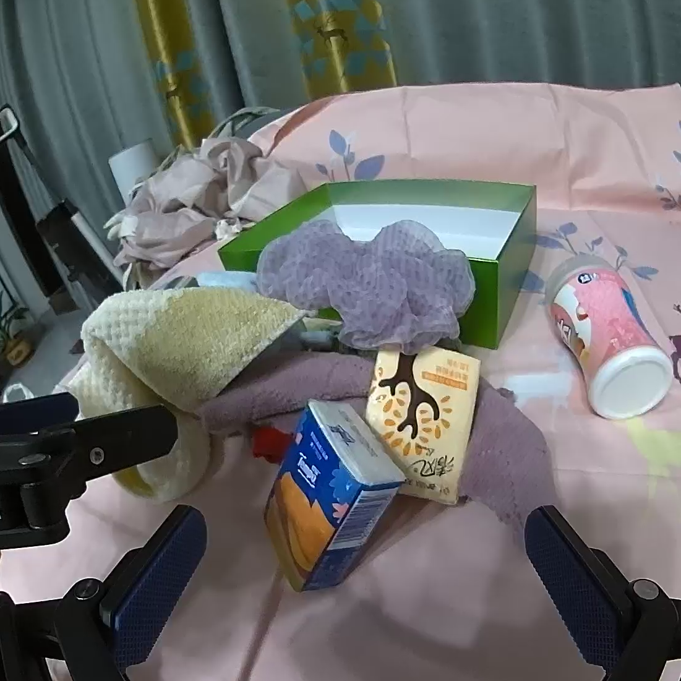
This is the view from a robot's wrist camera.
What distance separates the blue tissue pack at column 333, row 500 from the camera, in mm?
It's roughly 133 mm from the lens.
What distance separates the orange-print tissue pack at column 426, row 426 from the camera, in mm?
It's roughly 175 mm from the lens.
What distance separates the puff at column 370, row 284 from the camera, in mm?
It's roughly 166 mm from the lens.
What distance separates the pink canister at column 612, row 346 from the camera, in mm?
It's roughly 179 mm from the lens.
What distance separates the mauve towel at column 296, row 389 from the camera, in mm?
It's roughly 194 mm from the lens.
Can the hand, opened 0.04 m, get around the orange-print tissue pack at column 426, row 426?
nope
